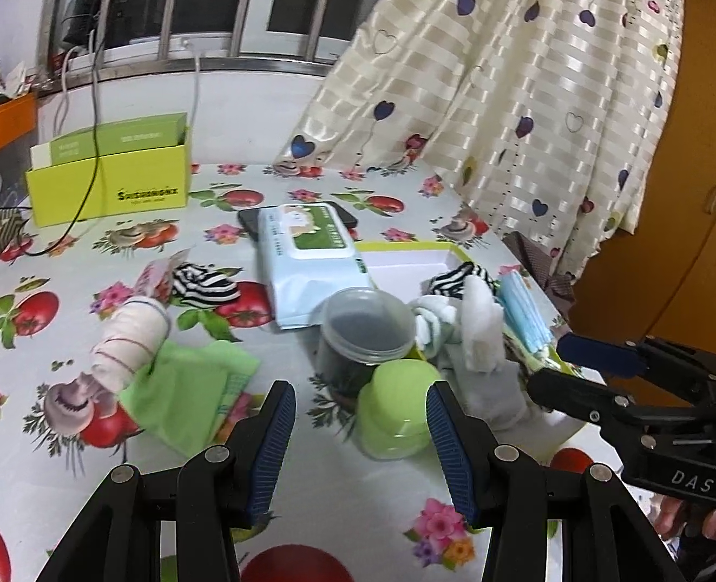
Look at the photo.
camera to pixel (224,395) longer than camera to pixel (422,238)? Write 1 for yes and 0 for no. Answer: 0
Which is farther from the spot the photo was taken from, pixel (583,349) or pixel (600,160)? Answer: Pixel (600,160).
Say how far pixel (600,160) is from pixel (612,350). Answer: 32.8 inches.
